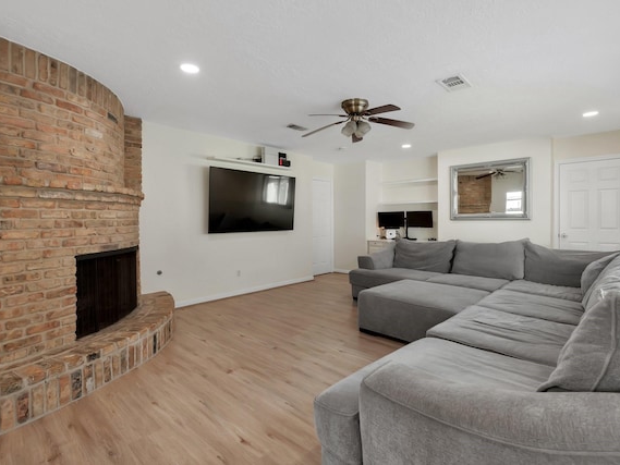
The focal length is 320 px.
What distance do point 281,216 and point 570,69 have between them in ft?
13.2

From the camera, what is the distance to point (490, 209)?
5.00m

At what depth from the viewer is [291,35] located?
2094 millimetres

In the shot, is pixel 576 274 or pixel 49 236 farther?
pixel 576 274

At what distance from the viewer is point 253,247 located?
204 inches

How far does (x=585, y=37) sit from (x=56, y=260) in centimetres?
398

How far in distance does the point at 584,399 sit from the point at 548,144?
4.93 metres

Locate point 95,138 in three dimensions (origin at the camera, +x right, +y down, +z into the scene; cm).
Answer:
(-181, -79, 277)

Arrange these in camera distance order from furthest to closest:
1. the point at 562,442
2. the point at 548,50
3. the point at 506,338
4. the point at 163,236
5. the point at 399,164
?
the point at 399,164, the point at 163,236, the point at 548,50, the point at 506,338, the point at 562,442

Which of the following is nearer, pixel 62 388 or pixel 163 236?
pixel 62 388

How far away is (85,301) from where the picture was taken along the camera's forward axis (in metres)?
2.63

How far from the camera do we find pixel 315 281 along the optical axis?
597 cm

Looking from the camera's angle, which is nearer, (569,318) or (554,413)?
(554,413)

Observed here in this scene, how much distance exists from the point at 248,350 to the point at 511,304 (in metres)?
2.28

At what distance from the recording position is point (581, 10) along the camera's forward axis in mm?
1791

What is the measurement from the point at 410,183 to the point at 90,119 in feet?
17.2

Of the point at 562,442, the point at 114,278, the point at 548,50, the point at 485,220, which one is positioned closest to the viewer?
the point at 562,442

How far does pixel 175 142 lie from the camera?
422 centimetres

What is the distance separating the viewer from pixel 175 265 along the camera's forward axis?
168 inches

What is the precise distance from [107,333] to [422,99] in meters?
3.51

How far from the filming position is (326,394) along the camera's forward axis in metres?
1.32

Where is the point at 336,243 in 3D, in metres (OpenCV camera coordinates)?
(0.58, 0.24, 6.95)

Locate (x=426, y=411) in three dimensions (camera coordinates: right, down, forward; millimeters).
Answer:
(338, 517, 908)
